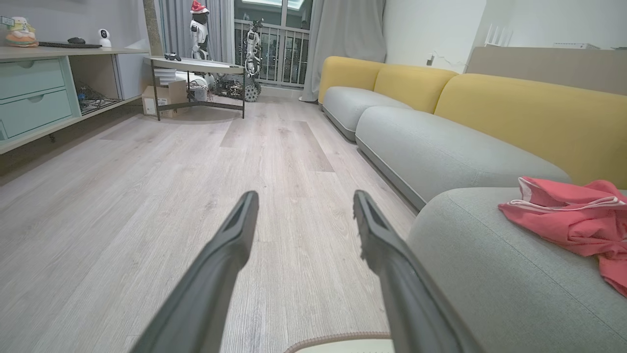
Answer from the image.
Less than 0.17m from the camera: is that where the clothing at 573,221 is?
No.
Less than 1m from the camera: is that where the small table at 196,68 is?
No.
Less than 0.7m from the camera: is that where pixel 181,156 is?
No.
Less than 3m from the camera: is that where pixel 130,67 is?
Yes.
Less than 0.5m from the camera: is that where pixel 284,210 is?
No.
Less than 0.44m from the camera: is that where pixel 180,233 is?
No.
